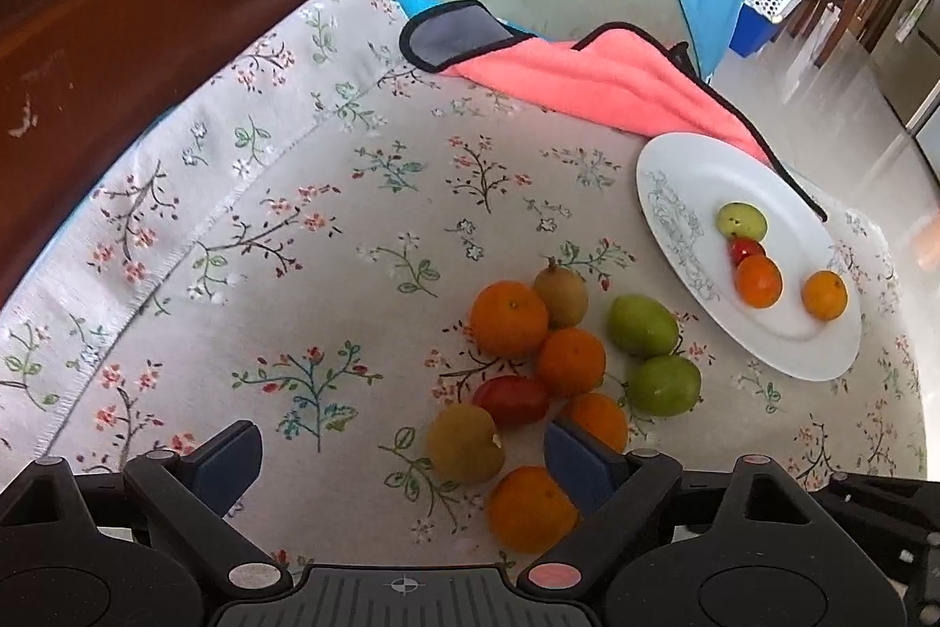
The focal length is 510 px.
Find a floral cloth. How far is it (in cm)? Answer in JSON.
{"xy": [285, 261], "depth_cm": 23.1}
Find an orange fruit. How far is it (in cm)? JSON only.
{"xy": [509, 316], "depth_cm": 20.5}
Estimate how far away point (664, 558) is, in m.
0.059
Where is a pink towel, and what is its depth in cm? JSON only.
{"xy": [620, 81], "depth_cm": 32.4}
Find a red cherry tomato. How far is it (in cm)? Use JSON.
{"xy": [517, 400], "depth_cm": 19.4}
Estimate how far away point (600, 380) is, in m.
0.204
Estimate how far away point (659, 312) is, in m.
0.216
